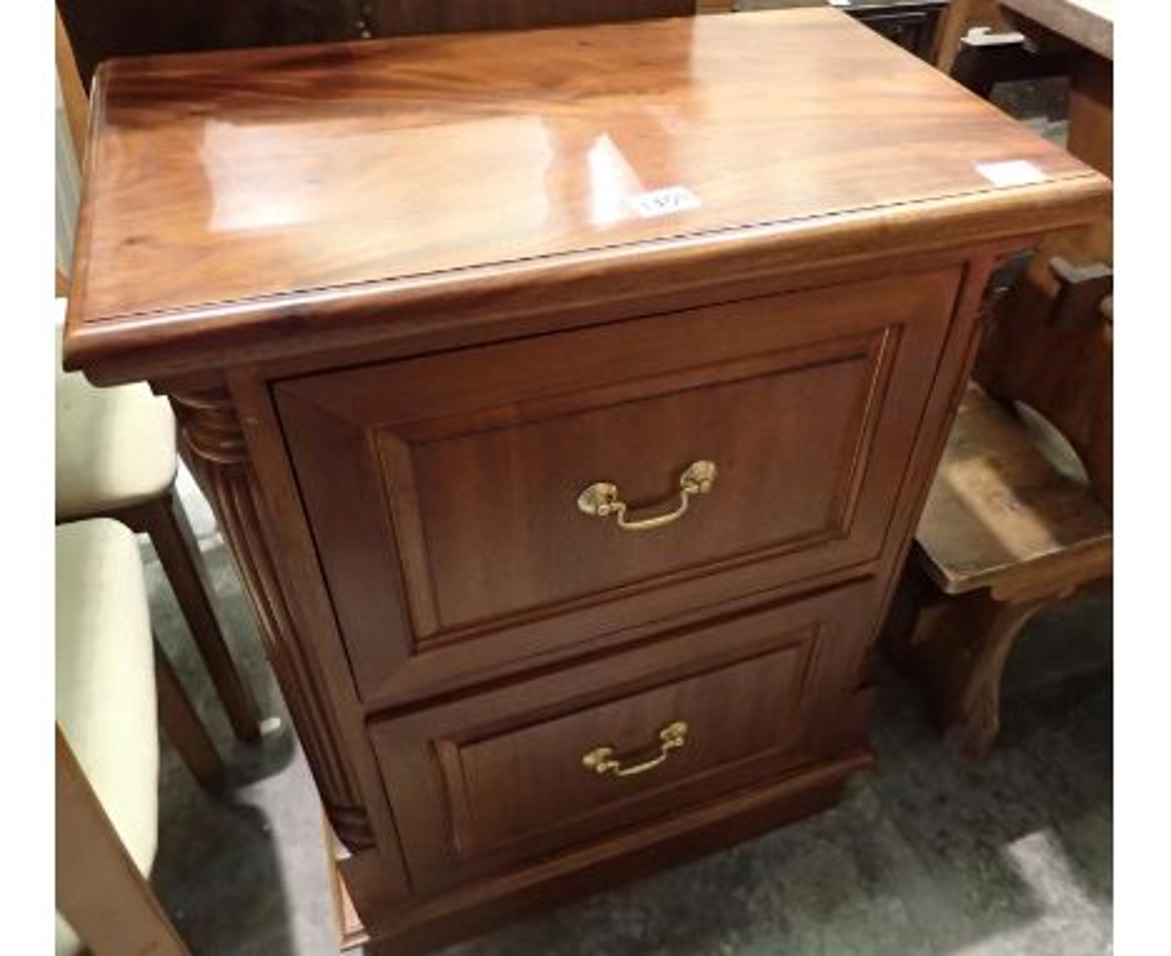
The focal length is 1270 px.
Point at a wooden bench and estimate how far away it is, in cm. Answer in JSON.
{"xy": [1012, 511], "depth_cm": 134.1}
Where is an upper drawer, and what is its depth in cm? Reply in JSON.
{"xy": [626, 424], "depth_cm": 94.8}
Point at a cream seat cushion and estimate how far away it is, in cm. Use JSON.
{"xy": [108, 444], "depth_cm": 128.8}
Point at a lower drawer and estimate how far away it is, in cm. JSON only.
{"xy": [616, 739], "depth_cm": 119.6}
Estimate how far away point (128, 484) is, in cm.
126.3
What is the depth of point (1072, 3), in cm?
114.9
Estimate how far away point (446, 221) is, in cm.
86.9
